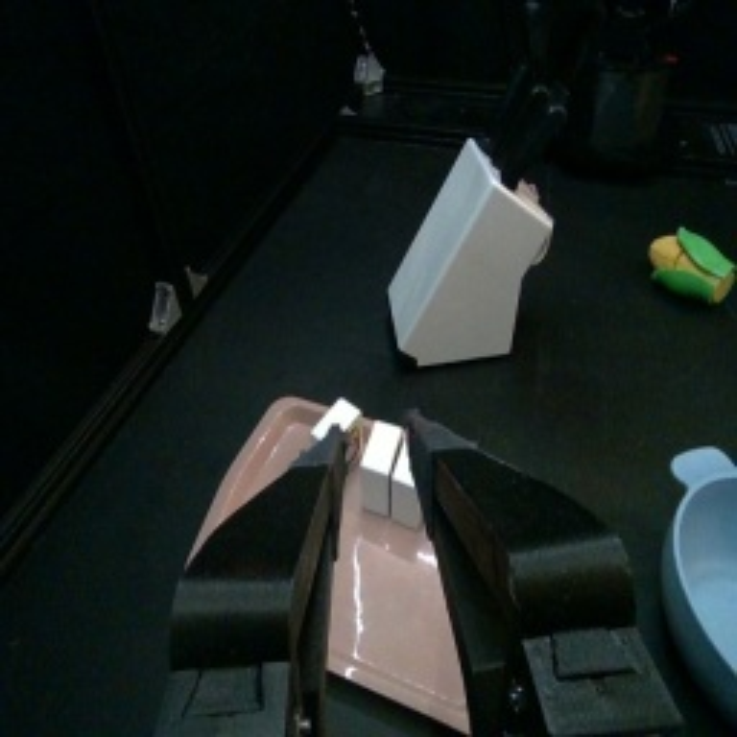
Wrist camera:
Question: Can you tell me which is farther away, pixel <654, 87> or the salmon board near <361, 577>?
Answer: pixel <654, 87>

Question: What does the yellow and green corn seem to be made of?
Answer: Plastic, like a toy

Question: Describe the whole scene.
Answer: Two black gripper jaws extend over a pinkish tray with small white blocks in it, set on a dark surface. Beyond the tray stands a pale, slanted knife block with dark handles, and a yellow and green corn cob and a light blue bowl are on the right. The background is very dark, with black walls on the left.

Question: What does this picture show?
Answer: A robot gripper reaches over a pinkish tray holding small white blocks on a dark surface, with a knife block, a toy corn cob and a blue bowl nearby.

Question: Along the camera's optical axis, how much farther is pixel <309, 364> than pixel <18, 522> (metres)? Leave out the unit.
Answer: 0.117

